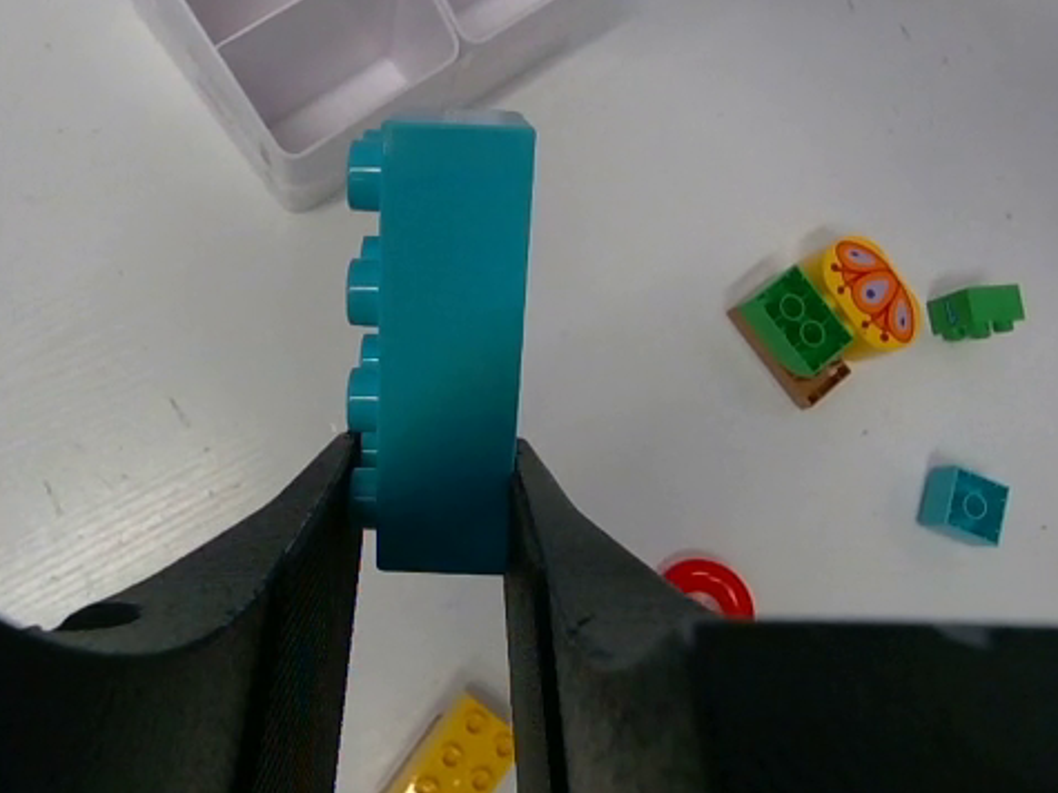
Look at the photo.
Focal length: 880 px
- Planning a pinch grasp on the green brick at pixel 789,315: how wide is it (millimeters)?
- Probably around 48 mm.
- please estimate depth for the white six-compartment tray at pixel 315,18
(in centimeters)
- Estimated at 36.9 cm.
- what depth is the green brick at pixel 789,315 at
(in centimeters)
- I'd estimate 43.4 cm.
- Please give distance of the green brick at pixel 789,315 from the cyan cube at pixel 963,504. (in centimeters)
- About 12.9 cm, straight-line.
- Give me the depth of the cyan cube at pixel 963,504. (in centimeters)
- The cyan cube at pixel 963,504 sits about 43.2 cm away.
